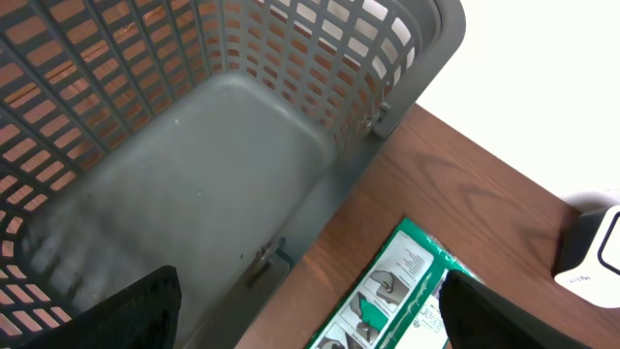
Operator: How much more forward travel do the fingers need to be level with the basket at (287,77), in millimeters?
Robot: 354 mm
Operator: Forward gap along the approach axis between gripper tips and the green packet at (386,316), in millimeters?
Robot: 205 mm
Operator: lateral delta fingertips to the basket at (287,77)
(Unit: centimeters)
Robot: left 3.3 cm
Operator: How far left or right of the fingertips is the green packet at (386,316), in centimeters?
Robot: right 9.3 cm
